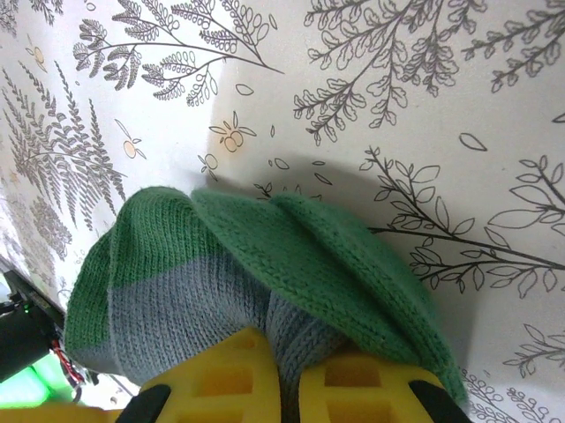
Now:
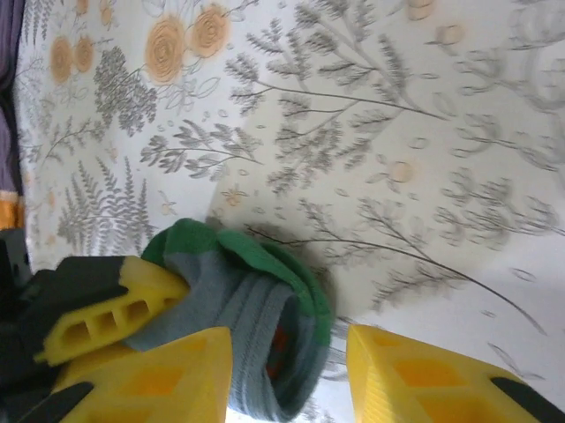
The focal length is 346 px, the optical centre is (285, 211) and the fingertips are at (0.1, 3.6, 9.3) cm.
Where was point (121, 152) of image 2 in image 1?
[47, 54]
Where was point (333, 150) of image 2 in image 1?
[456, 34]
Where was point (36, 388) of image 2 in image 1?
out of view
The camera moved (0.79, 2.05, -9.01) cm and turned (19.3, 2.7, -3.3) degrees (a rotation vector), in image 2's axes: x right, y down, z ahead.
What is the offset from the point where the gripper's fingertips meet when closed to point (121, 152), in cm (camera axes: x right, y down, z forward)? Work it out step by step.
In image 1: (47, 54)
Lens distortion: small
Without the rotation = (47, 54) rotated by (-19.3, -2.7, 3.3) degrees = (52, 165)
Disparity in x = 52 - 121 = -69 px
Pixels from centre = 52 - 285 = -233 px
Depth = (focal length × move right - pixels from centre × move ahead) / disparity = (346 × 0.79 - (-233) × (-9.01)) / (-69) = (273.34 - 2099.33) / (-69) = -1825.99 / (-69) = 26.5 cm
Right of the camera = (x - centre x) × depth / focal length = (121 - 285) × 26.5 / 346 = -12.6 cm
Down from the camera = (y - centre y) × depth / focal length = (152 - 211) × 26.5 / 346 = -4.5 cm
From the fingertips = (right, down, depth) - fingertips = (-12.6, -4.5, 26.5) - (0.1, 3.6, 9.3) = (-12.7, -8.1, 17.2) cm
Between the fingers? no
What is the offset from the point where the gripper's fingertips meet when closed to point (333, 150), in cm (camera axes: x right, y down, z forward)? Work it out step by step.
In image 1: (456, 34)
Lens distortion: small
Without the rotation = (456, 34) rotated by (-19.3, -2.7, 3.3) degrees = (426, 174)
Disparity in x = 426 - 333 = 93 px
Pixels from centre = 426 - 285 = 141 px
Depth = (focal length × move right - pixels from centre × move ahead) / disparity = (346 × 0.79 - 141 × (-9.01)) / 93 = (273.34 - (-1270.41)) / 93 = 1543.75 / 93 = 16.6 cm
Right of the camera = (x - centre x) × depth / focal length = (333 - 285) × 16.6 / 346 = 2.3 cm
Down from the camera = (y - centre y) × depth / focal length = (150 - 211) × 16.6 / 346 = -2.9 cm
From the fingertips = (right, down, depth) - fingertips = (2.3, -2.9, 16.6) - (0.1, 3.6, 9.3) = (2.2, -6.5, 7.3) cm
Between the fingers? no
